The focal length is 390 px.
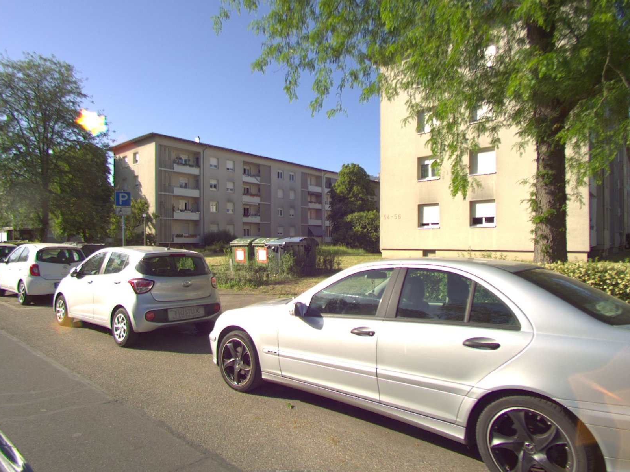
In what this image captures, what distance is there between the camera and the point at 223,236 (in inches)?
1866

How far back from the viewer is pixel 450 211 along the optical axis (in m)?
22.4

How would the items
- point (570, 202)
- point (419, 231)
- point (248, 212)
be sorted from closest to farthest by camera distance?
point (570, 202), point (419, 231), point (248, 212)

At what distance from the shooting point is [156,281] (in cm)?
579

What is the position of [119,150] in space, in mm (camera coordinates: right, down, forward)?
(-24930, -10670, 48960)

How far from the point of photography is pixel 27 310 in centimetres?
889

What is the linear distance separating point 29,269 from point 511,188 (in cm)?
2054

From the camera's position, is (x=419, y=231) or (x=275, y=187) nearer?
(x=419, y=231)

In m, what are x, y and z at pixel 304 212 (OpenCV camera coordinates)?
(-1.72, -3.66, 63.56)

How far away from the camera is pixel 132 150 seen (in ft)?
153

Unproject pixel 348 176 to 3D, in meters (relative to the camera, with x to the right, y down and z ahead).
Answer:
(4.53, -7.85, 53.82)

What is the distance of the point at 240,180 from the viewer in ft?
174

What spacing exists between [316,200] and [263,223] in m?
14.1

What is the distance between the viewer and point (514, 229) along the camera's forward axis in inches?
801

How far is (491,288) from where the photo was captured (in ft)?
9.00

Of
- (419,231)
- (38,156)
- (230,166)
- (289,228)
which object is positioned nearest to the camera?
(419,231)

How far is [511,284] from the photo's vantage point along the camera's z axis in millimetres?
2656

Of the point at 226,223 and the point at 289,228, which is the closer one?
the point at 226,223

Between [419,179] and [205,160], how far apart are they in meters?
32.3

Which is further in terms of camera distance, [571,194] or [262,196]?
[262,196]

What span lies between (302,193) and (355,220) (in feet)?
71.3

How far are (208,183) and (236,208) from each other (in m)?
5.18

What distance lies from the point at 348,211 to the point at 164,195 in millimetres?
22961
